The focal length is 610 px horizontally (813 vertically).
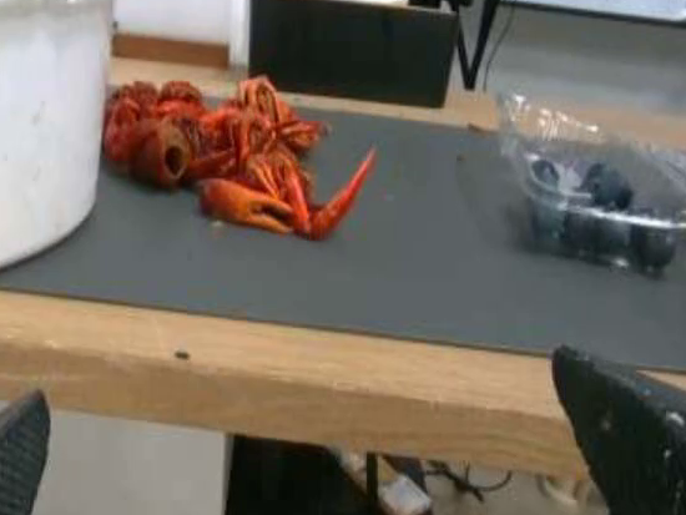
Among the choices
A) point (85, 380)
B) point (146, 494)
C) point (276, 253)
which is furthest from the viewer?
point (146, 494)

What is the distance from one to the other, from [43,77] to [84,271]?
2.55 inches

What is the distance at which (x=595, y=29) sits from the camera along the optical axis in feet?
9.11

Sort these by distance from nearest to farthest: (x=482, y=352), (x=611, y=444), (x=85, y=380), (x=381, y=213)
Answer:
1. (x=611, y=444)
2. (x=85, y=380)
3. (x=482, y=352)
4. (x=381, y=213)

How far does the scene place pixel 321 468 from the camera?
132.0cm

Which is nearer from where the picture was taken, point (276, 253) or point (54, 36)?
point (54, 36)

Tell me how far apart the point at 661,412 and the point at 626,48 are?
3.00 metres

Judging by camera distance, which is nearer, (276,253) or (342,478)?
(276,253)

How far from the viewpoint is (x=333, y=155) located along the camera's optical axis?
48.1cm

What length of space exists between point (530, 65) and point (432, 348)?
272.3cm

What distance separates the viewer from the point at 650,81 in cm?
284.9

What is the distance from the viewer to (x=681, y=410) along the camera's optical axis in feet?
0.32

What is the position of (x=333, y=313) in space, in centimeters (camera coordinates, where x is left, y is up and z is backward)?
(0.5, -1.9, -27.1)

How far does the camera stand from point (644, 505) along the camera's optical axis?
0.326 feet

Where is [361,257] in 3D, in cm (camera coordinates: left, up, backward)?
(-0.8, -0.1, -32.6)

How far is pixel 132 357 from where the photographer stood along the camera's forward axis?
218 millimetres

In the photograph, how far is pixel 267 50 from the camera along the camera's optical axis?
674 mm

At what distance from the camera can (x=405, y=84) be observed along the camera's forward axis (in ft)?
2.33

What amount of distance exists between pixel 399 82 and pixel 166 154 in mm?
395

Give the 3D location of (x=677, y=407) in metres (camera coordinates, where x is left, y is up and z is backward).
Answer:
(-0.049, -0.017, -0.098)

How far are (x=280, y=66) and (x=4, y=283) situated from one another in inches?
18.74

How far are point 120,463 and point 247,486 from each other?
31.7cm

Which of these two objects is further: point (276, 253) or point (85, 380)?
point (276, 253)
